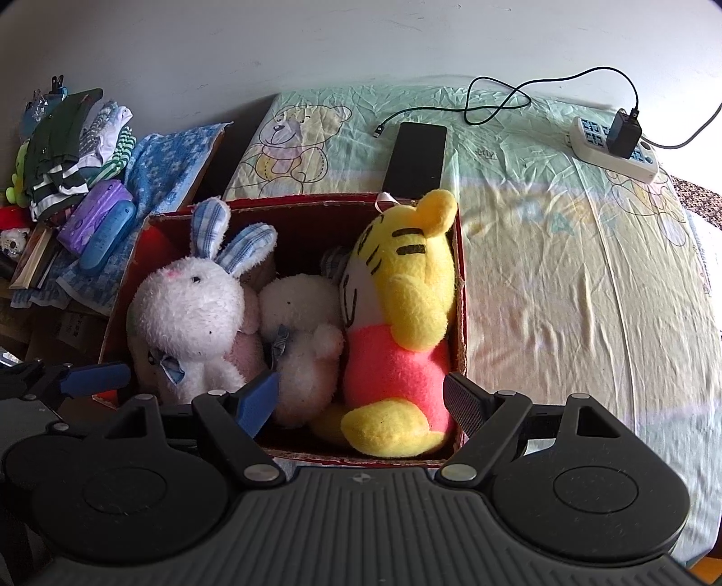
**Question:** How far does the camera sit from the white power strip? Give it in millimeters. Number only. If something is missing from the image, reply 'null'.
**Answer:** 396

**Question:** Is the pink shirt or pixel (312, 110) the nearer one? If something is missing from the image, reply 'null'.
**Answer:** pink shirt

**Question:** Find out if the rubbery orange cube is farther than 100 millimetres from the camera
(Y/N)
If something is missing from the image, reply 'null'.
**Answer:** null

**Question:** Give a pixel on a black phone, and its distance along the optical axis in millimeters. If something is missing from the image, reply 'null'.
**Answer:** (415, 156), 438 millimetres

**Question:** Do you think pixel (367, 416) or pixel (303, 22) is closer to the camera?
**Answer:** pixel (367, 416)

